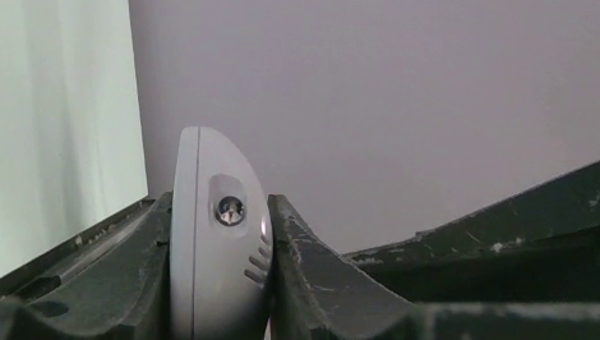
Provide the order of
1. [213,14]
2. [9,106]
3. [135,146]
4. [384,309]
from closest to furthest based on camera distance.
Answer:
[384,309] → [9,106] → [135,146] → [213,14]

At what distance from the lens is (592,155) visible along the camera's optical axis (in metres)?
0.846

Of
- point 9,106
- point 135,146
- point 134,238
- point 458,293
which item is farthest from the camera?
point 135,146

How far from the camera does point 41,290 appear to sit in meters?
0.439

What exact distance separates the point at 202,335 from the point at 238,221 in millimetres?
21

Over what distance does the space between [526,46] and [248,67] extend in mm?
404

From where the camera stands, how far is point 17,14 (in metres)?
0.435

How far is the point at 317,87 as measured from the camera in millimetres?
828

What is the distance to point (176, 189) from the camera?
0.101 metres

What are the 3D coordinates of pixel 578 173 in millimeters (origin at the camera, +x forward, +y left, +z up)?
(203, -96, -1)

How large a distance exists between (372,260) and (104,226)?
0.494 m

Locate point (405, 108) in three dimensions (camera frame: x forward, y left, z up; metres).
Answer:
(0.834, -0.153, 0.093)

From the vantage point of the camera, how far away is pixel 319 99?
830 millimetres

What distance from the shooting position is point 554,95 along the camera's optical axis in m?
0.835

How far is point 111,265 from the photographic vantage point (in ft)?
0.305

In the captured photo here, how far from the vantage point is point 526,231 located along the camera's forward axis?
0.195 m

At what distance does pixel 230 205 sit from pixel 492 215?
0.122m

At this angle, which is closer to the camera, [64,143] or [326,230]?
[64,143]

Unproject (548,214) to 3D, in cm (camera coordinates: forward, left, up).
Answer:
(19.7, -8.3, -1.5)

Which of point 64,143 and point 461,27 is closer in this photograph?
point 64,143

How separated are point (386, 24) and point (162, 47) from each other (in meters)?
0.337

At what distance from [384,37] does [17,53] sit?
1.771 ft

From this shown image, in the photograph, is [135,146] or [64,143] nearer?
[64,143]
